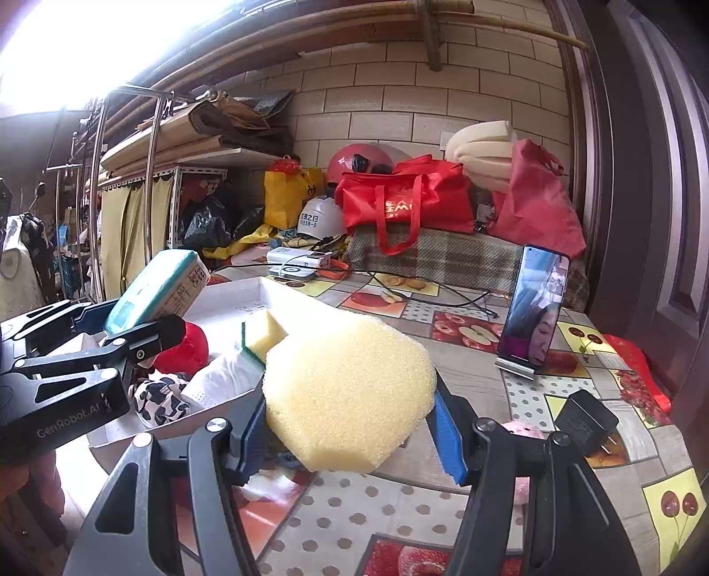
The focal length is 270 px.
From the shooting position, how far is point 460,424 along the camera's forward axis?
0.076m

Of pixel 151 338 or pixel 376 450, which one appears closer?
pixel 376 450

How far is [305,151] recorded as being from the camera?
43.78 inches

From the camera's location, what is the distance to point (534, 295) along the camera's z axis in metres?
0.304

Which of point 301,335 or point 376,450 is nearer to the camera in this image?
point 376,450

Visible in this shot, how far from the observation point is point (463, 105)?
2.701 ft

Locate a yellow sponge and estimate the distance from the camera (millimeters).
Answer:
(348, 395), 90 millimeters

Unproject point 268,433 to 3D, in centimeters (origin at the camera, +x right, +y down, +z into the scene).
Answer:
(-3.0, 4.9, 8.9)

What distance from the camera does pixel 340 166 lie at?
867mm

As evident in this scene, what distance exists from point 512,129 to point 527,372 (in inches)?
29.08

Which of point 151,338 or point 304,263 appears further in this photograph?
point 304,263

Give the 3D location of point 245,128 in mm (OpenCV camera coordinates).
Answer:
(-410, -669, 855)

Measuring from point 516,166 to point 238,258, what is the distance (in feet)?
3.284

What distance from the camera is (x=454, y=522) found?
12.7 centimetres

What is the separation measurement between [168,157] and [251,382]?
1.048 meters

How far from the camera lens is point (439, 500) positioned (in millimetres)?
145

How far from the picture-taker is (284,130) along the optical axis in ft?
3.400

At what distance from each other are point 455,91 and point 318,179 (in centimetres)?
69.7
